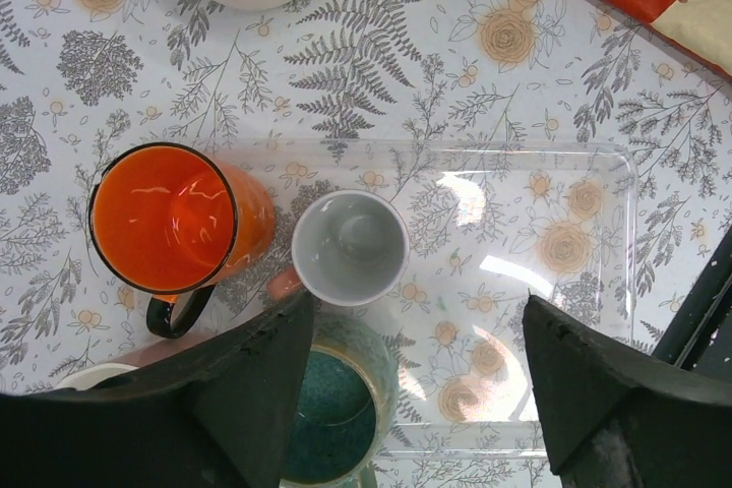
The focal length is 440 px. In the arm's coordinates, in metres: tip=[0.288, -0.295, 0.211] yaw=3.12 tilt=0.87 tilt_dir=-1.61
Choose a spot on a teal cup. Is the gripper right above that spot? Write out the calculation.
Teal cup: pixel (349, 390)
Spot straight below the gripper: (412, 270)
Gap right in the image ≈ -0.049 m
Gap up in the image ≈ -0.093 m
Image right, in the arm's axes = (cos(yaw), sin(yaw)) = (cos(3.12), sin(3.12)) = (-1.000, 0.022)
Image up, in the arm's axes = (-sin(yaw), cos(yaw)) = (-0.022, -1.000)
Move = gap right × image right + gap up × image up = -0.049 × (-1.000, 0.022) + (-0.093) × (-0.022, -1.000) = (0.051, 0.092) m
Target = tip + move = (0.288, -0.295) + (0.051, 0.092) = (0.339, -0.203) m
Distance to move = √(0.051² + 0.092²) = 0.105 m
Lined up (within 0.02 m)? 0.105 ≥ 0.02, so no
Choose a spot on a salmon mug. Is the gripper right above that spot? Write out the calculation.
Salmon mug: pixel (181, 223)
Spot straight below the gripper: (412, 270)
Gap right in the image ≈ -0.177 m
Gap up in the image ≈ 0.036 m
Image right, in the arm's axes = (cos(yaw), sin(yaw)) = (cos(3.12), sin(3.12)) = (-1.000, 0.022)
Image up, in the arm's axes = (-sin(yaw), cos(yaw)) = (-0.022, -1.000)
Move = gap right × image right + gap up × image up = -0.177 × (-1.000, 0.022) + 0.036 × (-0.022, -1.000) = (0.176, -0.040) m
Target = tip + move = (0.288, -0.295) + (0.176, -0.040) = (0.464, -0.335) m
Distance to move = √(0.176² + (-0.040)²) = 0.180 m
Lined up (within 0.02 m)? 0.180 ≥ 0.02, so no
